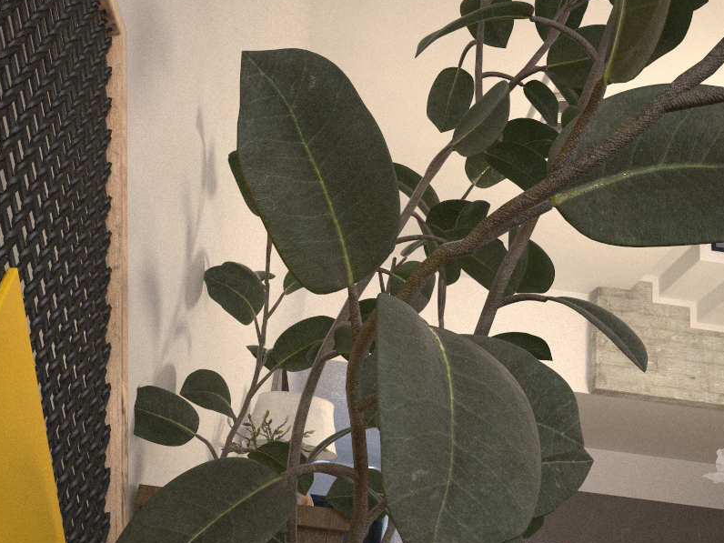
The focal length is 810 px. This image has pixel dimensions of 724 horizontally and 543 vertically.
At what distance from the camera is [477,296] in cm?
637

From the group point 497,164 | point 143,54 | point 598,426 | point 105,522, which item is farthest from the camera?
point 598,426

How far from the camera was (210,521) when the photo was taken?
60cm

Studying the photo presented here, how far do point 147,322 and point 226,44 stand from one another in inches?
30.0

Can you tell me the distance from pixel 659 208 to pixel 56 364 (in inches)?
17.5

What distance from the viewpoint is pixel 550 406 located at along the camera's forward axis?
1.84 ft

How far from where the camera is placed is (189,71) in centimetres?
161

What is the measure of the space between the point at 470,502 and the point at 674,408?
637cm

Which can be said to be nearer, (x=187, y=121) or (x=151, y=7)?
(x=151, y=7)

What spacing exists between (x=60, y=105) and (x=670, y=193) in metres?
0.50

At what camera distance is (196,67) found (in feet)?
5.45

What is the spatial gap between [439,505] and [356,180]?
0.85 ft

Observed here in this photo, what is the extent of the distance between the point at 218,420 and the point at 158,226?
1.19 metres

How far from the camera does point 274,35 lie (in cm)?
272

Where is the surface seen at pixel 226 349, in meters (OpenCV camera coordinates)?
(-0.43, 0.25, 2.54)

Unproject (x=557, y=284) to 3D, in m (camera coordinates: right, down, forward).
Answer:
(1.53, 0.10, 6.32)

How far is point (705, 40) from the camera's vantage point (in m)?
3.65

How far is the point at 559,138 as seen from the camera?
0.53 meters

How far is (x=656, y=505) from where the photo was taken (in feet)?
24.0

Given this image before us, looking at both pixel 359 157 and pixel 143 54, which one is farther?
pixel 143 54

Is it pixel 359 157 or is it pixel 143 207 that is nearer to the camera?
pixel 359 157

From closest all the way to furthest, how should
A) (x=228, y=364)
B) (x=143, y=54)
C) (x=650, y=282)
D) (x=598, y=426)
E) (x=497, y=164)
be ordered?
(x=143, y=54) < (x=497, y=164) < (x=228, y=364) < (x=650, y=282) < (x=598, y=426)

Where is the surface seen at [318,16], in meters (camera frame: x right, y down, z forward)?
(-0.20, -1.19, 3.83)
